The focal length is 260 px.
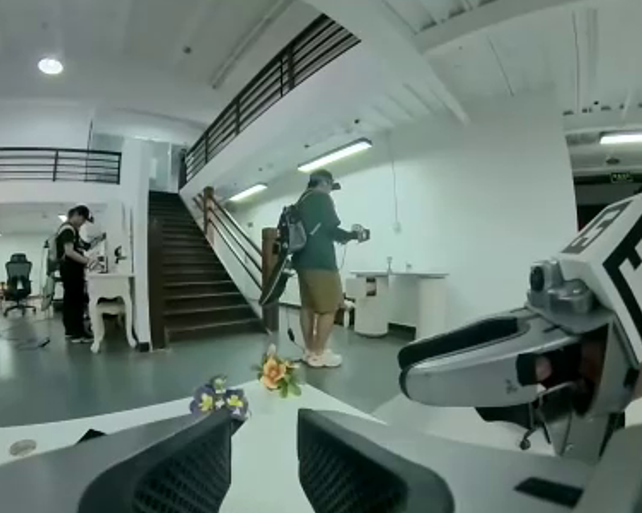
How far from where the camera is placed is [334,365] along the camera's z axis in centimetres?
208.0

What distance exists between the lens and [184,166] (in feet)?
17.285

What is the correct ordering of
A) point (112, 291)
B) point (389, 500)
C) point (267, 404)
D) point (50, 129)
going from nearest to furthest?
point (389, 500) < point (267, 404) < point (112, 291) < point (50, 129)

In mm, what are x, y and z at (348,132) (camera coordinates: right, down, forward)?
(399, -1629, 3343)

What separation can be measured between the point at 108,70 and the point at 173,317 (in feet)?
15.976

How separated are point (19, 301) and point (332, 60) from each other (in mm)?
5880

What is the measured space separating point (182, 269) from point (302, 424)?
3.686 meters

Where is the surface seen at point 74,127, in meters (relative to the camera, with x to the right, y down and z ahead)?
(-5.201, -3.105, 3.840)

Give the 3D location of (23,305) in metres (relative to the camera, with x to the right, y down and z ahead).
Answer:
(-4.875, 0.709, 2.488)

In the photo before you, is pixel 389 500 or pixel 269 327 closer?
pixel 389 500

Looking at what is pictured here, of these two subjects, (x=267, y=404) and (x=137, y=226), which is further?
(x=137, y=226)

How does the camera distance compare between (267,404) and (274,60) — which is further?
(274,60)

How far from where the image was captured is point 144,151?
2191mm

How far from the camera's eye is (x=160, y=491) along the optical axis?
0.049 metres

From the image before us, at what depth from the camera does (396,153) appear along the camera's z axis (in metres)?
3.249

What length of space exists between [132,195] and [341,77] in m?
2.374

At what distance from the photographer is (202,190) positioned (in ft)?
14.711

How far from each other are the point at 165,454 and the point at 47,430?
0.620 metres

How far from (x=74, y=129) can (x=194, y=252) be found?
173.61 inches

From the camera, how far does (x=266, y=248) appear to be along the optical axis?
2.993 meters

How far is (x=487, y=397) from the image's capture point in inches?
5.01

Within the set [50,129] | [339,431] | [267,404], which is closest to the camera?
[339,431]

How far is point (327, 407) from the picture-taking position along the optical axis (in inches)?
22.46
